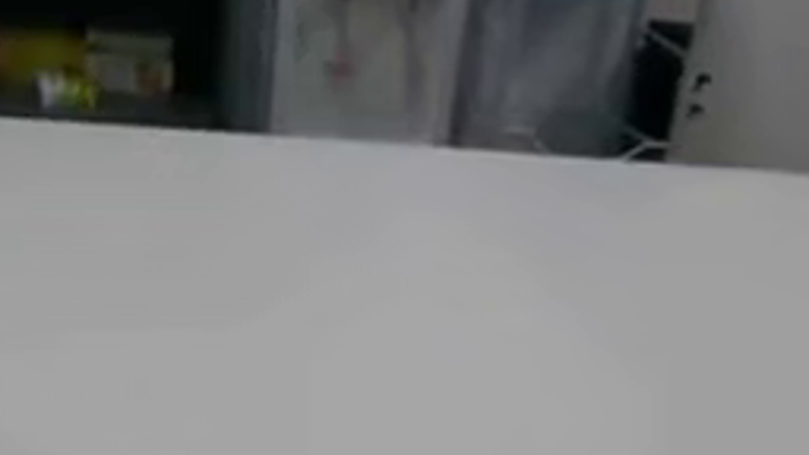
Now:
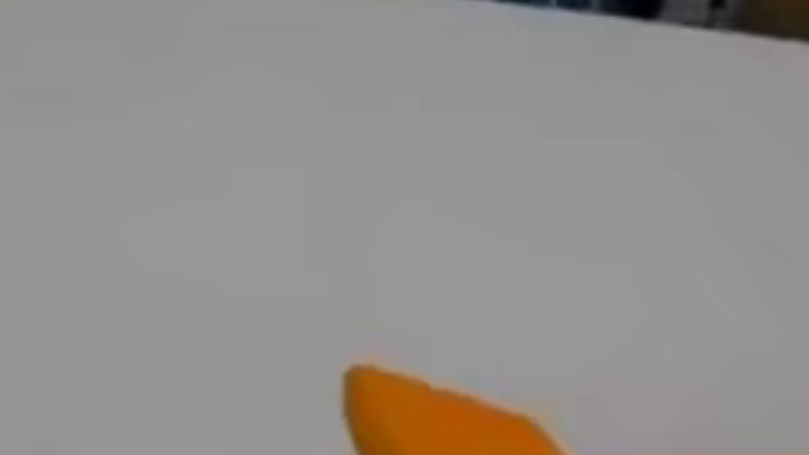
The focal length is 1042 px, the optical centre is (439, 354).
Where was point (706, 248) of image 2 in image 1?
[483, 304]
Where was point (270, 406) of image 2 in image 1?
out of view
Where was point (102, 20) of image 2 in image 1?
out of view
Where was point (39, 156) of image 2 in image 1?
out of view
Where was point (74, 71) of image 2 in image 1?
out of view
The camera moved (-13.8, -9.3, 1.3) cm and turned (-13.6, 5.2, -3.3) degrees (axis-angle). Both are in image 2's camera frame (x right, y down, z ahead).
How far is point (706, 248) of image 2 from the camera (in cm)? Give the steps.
Same point in image 1: (483, 304)
Lens distortion: small
Corrected for the turn = (483, 304) rotated by (13.6, -5.2, 3.3) degrees = (398, 48)
Parallax in x = 398 - 706 = -308 px
Pixels from centre = 398 - 439 = -41 px
Depth = (focal length × move right - pixels from centre × move ahead) / parallax = (1042 × (-13.8) - (-41) × 1.3) / (-308) = (-14379.6 - (-53.3)) / (-308) = -14326.3 / (-308) = 46.5 cm
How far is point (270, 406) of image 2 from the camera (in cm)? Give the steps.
Same point in image 1: out of view, so can't triangulate
Depth by eye ≈ 33.3 cm
